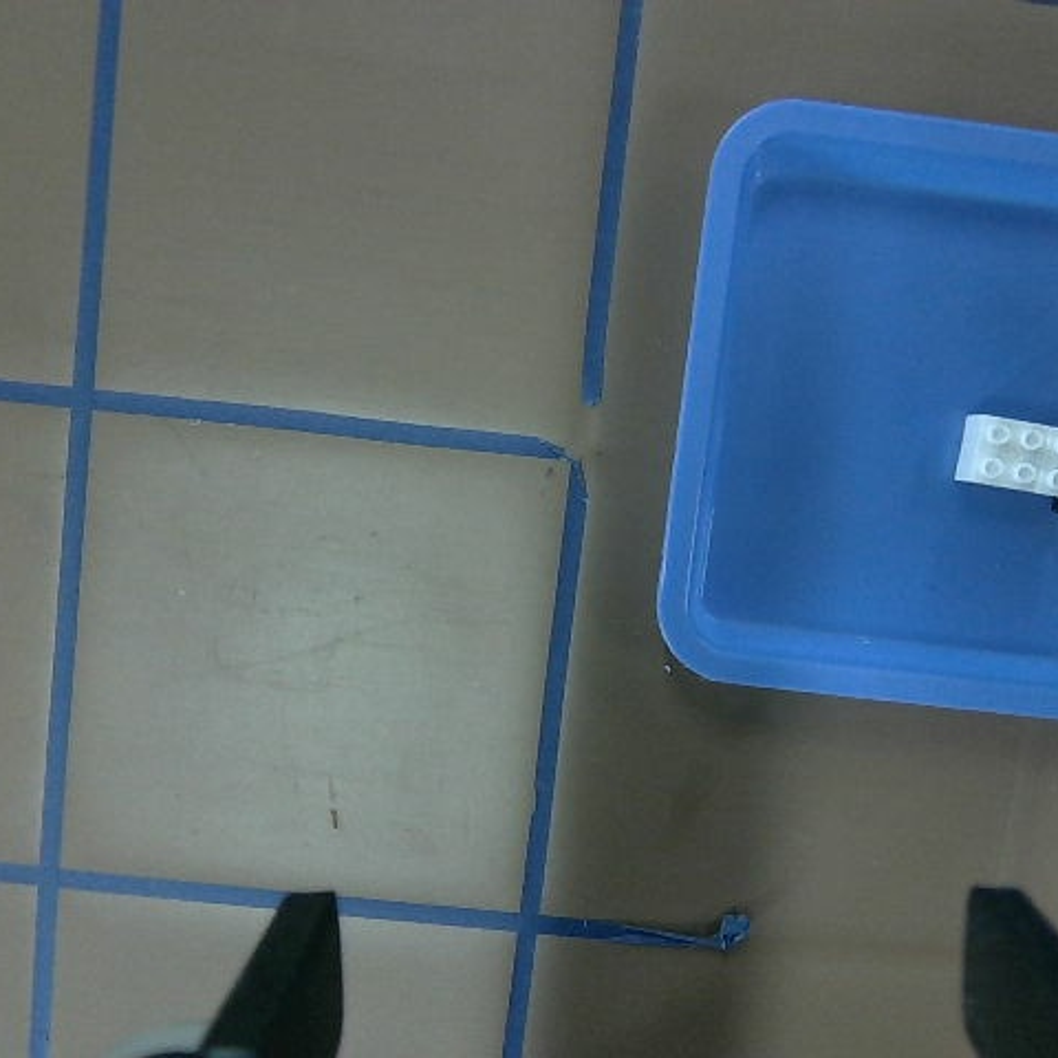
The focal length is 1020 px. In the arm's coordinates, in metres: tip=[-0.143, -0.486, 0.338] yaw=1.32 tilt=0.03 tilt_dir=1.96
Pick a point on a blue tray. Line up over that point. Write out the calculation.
Blue tray: at (913, 274)
Spot straight below the gripper: (589, 585)
Offset right in the image: about 0.159 m
Offset up in the image: about 0.150 m
Image right, in the arm's axes = (cos(yaw), sin(yaw)) = (cos(1.32), sin(1.32)) = (0.248, 0.969)
Image up, in the arm's axes = (-sin(yaw), cos(yaw)) = (-0.969, 0.248)
Move = offset right * image right + offset up * image up = 0.159 * (0.248, 0.969) + 0.150 * (-0.969, 0.248) = (-0.106, 0.191) m
New position = tip + move = (-0.143, -0.486) + (-0.106, 0.191) = (-0.249, -0.295) m
Length of the move = sqrt((-0.106)^2 + 0.191^2) = 0.218 m
Already lined up (within 0.02 m)? 0.218 >= 0.02, so no
